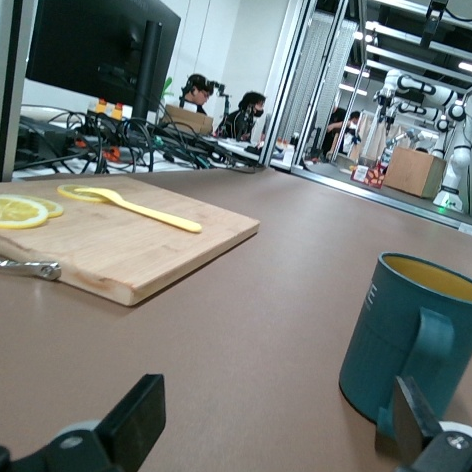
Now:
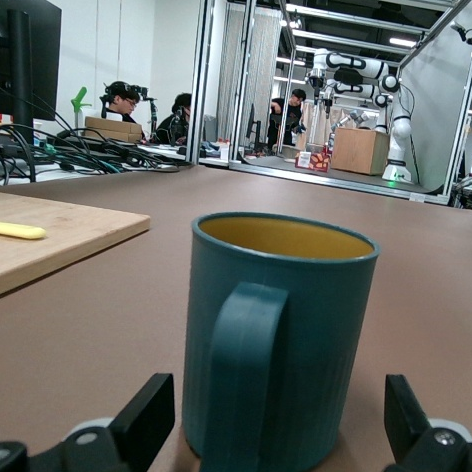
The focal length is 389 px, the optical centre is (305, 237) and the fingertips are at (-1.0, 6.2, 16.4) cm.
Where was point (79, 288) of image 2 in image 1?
[232, 278]
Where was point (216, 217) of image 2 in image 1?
[392, 255]
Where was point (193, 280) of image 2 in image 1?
[376, 297]
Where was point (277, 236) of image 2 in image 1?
[433, 277]
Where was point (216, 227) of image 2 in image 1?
[394, 263]
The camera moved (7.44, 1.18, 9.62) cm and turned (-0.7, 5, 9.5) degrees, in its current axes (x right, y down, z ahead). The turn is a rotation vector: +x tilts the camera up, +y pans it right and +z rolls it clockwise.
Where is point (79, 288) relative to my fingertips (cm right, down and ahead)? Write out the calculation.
Same point in image 1: (232, 278)
Lens distortion: small
Without the rotation = (232, 278) rotated by (0.7, -5, -9.5) degrees = (204, 289)
Shift in x = 204 - 79 = 125 px
Pixels from centre = 204 - 305 = -101 px
Depth = (focal length * move right - pixels from centre * move ahead) / shift = (389 * 7.44 - (-101) * 9.62) / 125 = (2894.16 - (-971.62)) / 125 = 3865.78 / 125 = 30.9 cm
Right of the camera: about -18.1 cm
Down from the camera: about 4.1 cm
Offset = (right, down, depth) - fingertips = (-18.1, 4.1, 30.9) - (-1.0, 6.2, 16.4) = (-17.1, -2.1, 14.5) cm
If I closed now, would that point be between the fingertips? no
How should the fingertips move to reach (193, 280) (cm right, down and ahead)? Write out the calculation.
Same point in image 1: (376, 297)
Lens distortion: small
Without the rotation = (376, 297) rotated by (0.7, -5, -9.5) degrees = (350, 282)
Shift in x = 350 - 193 = 157 px
Pixels from centre = 350 - 305 = 45 px
Depth = (focal length * move right - pixels from centre * move ahead) / shift = (389 * 7.44 - 45 * 9.62) / 157 = (2894.16 - 432.9) / 157 = 2461.26 / 157 = 15.7 cm
Right of the camera = (x - centre x) * depth / focal length = (193 - 305) * 15.7 / 389 = -4.5 cm
Down from the camera = (y - centre y) * depth / focal length = (280 - 237) * 15.7 / 389 = 1.7 cm
Offset = (right, down, depth) - fingertips = (-4.5, 1.7, 15.7) - (-1.0, 6.2, 16.4) = (-3.5, -4.5, -0.7) cm
If I closed now, would that point be between the fingertips? no
